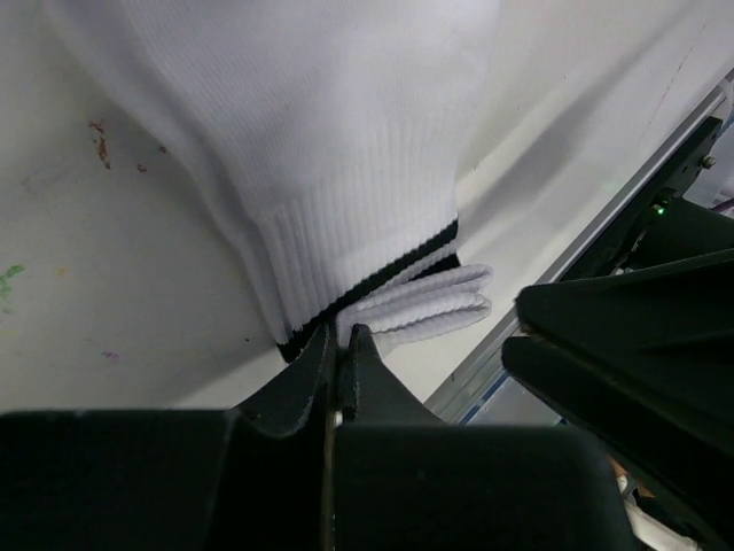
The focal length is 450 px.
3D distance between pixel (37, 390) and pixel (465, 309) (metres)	0.129
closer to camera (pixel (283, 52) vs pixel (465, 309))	pixel (283, 52)
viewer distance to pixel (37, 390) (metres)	0.098
